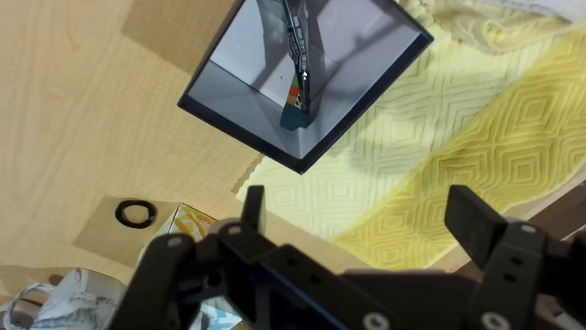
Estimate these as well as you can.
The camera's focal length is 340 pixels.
Depth estimate for the point at (300,88), please. Roughly is fine. It's about 0.30 meters away.
Say the depth of the point at (150,122). Roughly is fine. Approximately 0.38 meters.
The point at (107,300) closer than the point at (492,117)? no
Compute the depth of the point at (1,28) in camera coordinates. Roughly is fine. 0.31 meters, roughly.
what depth is the point at (241,162) at
Roughly is fine. About 0.41 meters.
What distance is the point at (208,24) from the camera at? Roughly is fine. About 0.32 meters from the camera.
Measure the point at (492,117) to the point at (208,24), straight line. Roughly is fine. 0.32 meters or so.
